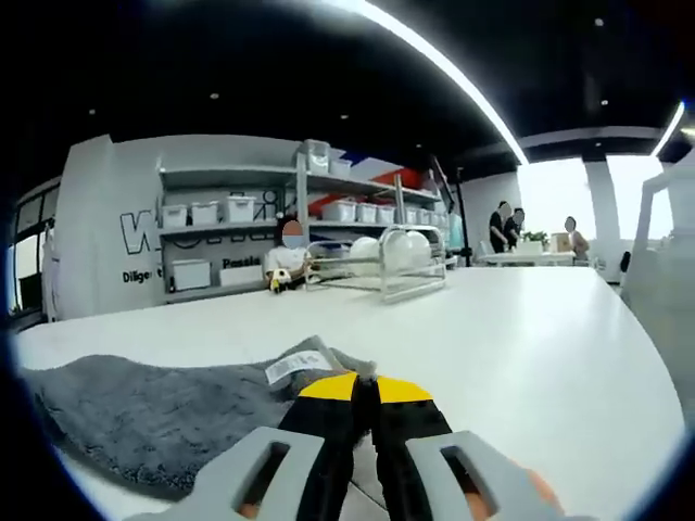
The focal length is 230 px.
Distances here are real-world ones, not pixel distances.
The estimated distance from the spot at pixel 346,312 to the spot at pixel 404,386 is 0.4 meters.
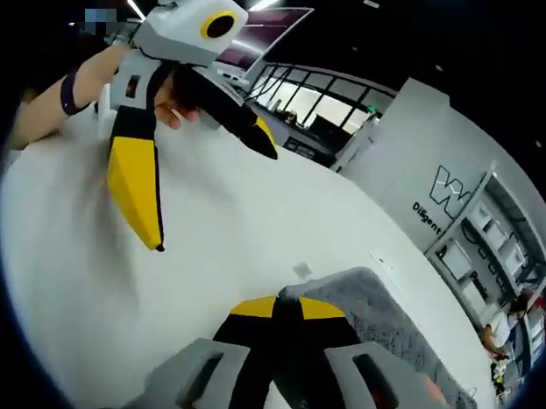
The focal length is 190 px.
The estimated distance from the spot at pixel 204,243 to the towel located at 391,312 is 0.2 meters.
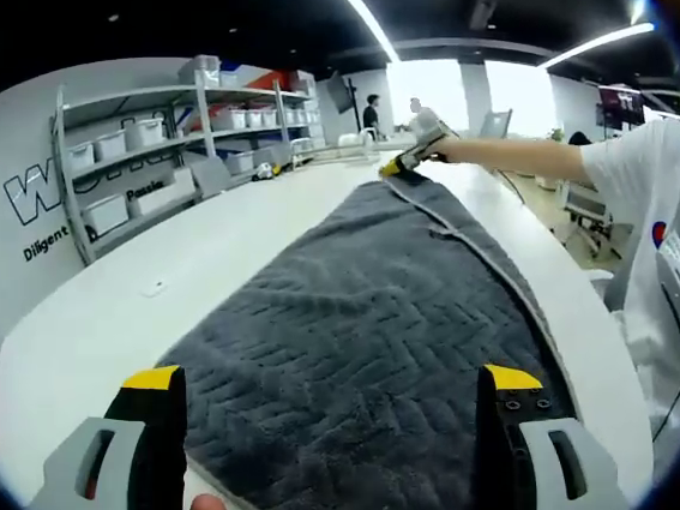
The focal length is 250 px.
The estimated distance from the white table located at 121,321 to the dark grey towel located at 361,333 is 0.3 meters.
